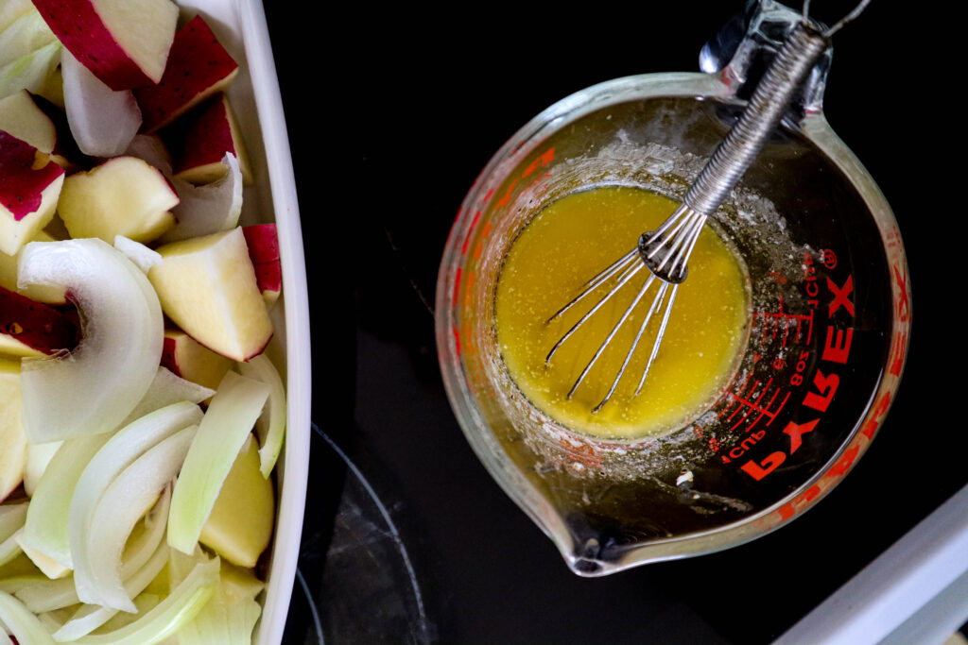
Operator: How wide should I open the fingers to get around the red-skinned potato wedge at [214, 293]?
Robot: 1 inch
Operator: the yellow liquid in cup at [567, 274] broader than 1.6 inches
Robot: Yes
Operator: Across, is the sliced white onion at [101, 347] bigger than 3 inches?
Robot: No
